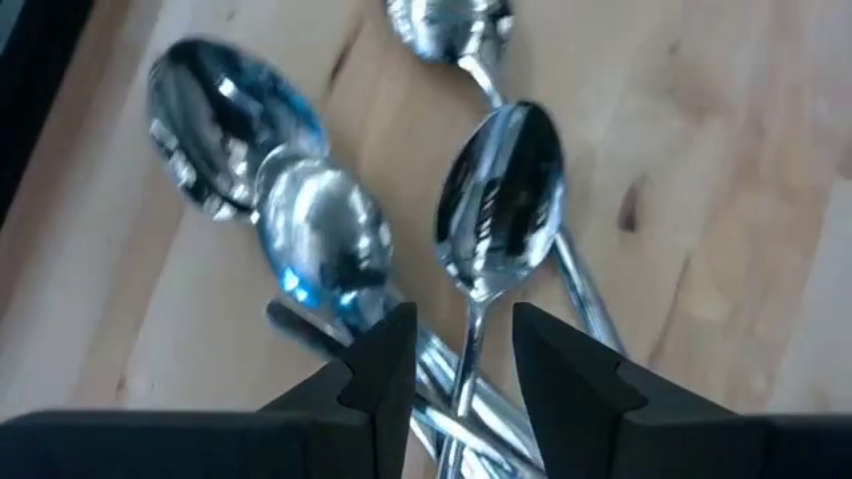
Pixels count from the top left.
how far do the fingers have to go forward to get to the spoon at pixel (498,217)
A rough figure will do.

Approx. 1 inch.

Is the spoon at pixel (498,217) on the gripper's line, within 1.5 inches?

Yes.

